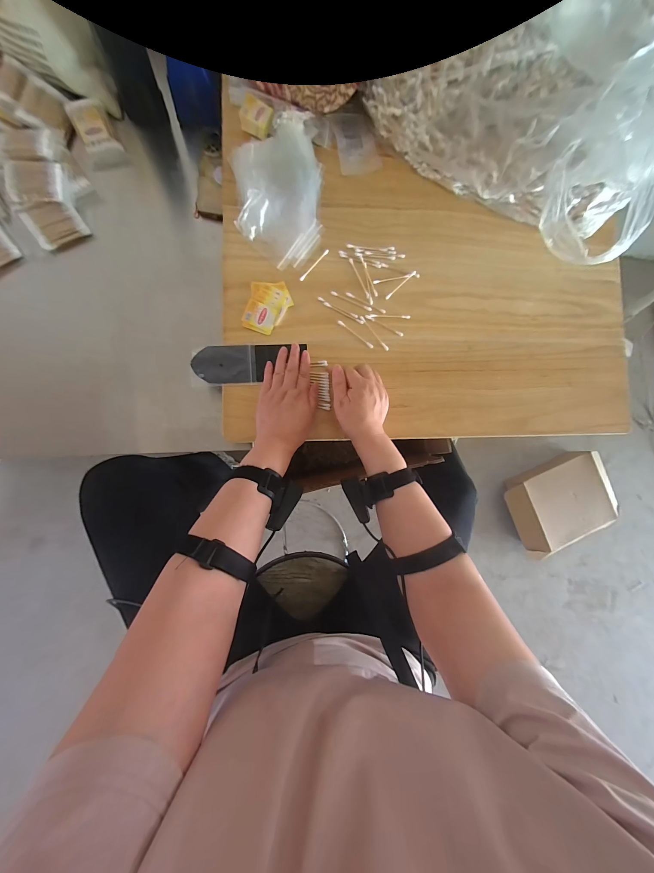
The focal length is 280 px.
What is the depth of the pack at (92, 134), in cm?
46.9
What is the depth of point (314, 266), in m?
0.473
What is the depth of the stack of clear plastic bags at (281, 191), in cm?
46.0
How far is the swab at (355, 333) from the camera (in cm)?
47.5
